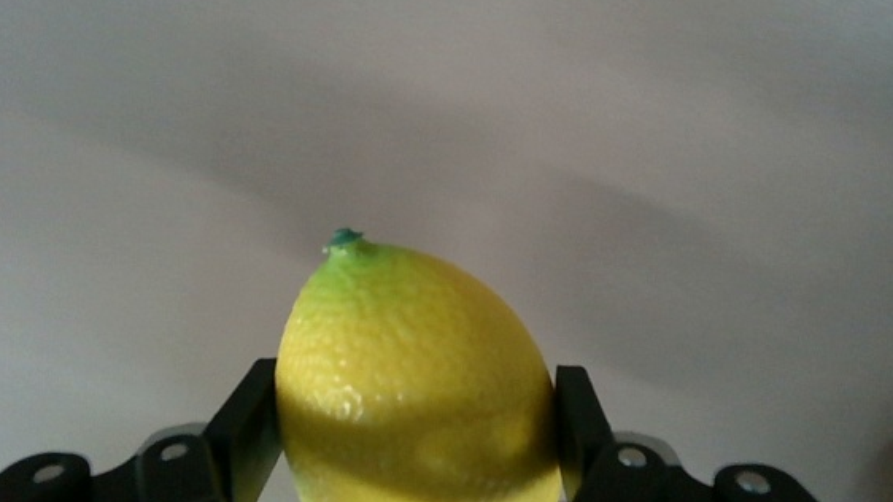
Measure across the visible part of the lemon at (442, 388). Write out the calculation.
Real size ≈ 5.9 cm
Opposite edges: (277, 388), (550, 388)
Apparent size = 550 - 277 = 273 px
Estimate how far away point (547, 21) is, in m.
0.212
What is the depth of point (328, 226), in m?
0.264
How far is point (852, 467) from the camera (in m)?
0.254
